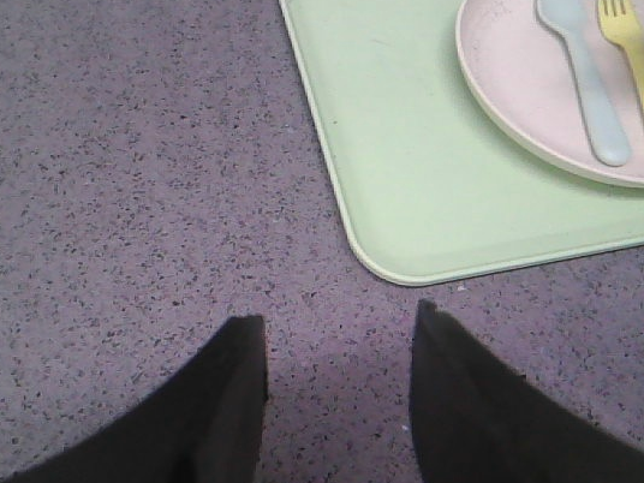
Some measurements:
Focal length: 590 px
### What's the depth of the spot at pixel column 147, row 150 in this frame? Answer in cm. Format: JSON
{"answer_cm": 33.4}

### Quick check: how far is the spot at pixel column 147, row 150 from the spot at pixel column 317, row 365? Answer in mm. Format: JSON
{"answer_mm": 155}

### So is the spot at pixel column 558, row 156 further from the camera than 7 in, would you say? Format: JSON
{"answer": true}

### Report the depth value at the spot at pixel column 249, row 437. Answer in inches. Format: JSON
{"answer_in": 4.0}

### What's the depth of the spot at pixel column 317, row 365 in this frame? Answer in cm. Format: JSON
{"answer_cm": 28.1}

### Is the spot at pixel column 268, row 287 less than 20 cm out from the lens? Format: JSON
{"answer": false}

